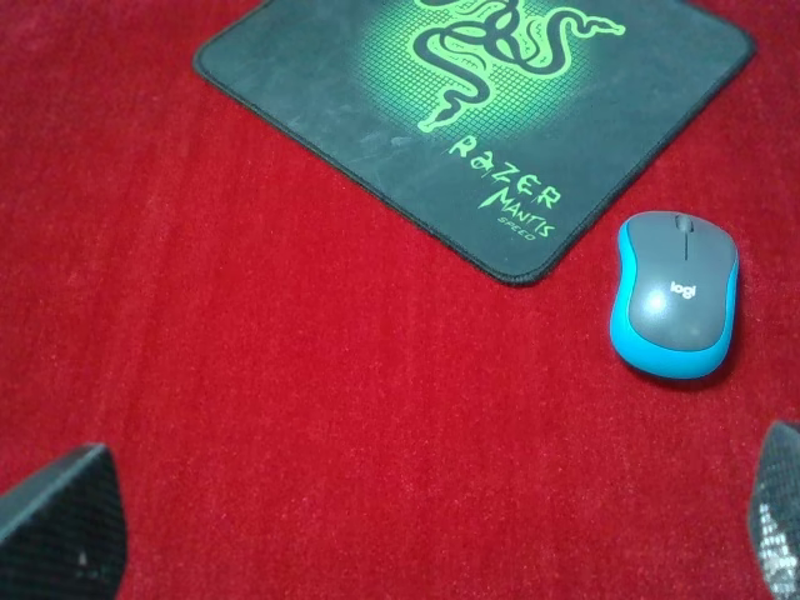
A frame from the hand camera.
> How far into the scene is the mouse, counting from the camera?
34.9 cm
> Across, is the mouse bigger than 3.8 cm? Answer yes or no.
Yes
